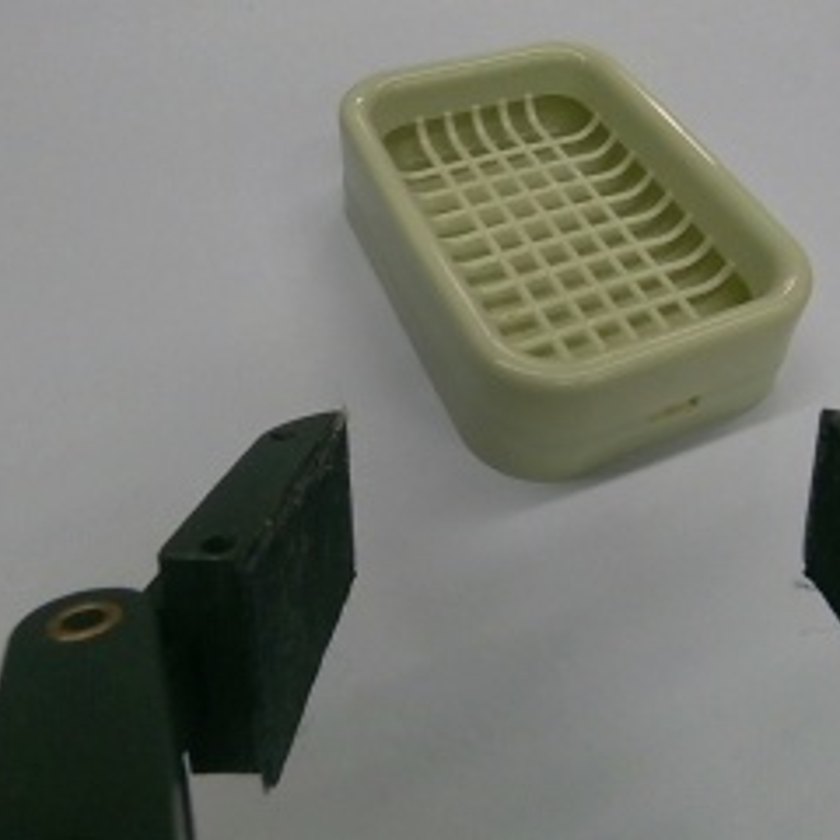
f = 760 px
In reality, the pale green soap dish at column 596, row 274 is 89 mm wide.
The camera sees the pale green soap dish at column 596, row 274 at a depth of 197 mm.
